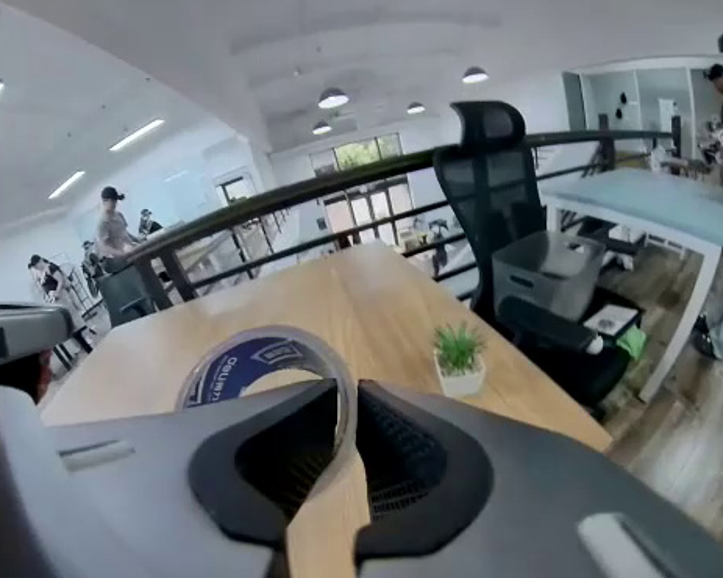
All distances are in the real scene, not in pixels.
Can you estimate how far the spot at pixel (x=155, y=164) is from the spot at pixel (x=225, y=211)? A rough figure will do. Tell me briefly.
=> Around 569 centimetres, point to point.
Can you estimate how far the spot at pixel (x=500, y=377) is from the spot at pixel (x=216, y=321)? A rough figure will do. Tell me briefly.
=> Around 69 centimetres, point to point.
Can you estimate how far the spot at pixel (x=160, y=167) is from the spot at pixel (x=197, y=222)? A rough figure will do. Tell me briefly.
=> Around 558 centimetres, point to point.
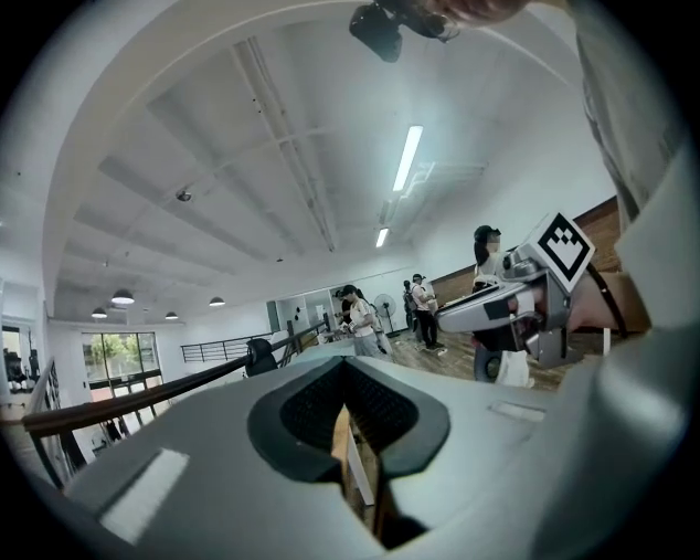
Can you estimate how far the spot at pixel (x=350, y=262) is from the spot at pixel (x=220, y=200)? A rough figure will do. Tell me briefly.
=> Around 451 centimetres, point to point.
Can you estimate how far the spot at pixel (x=407, y=229) is from the spot at pixel (x=457, y=166)? A rough figure will do. Tell me briefly.
=> Around 311 centimetres, point to point.
Can you estimate how far the spot at pixel (x=424, y=330) is from the spot at pixel (x=361, y=256)? A rough figure will do. Tell me briefly.
=> Around 365 centimetres, point to point.
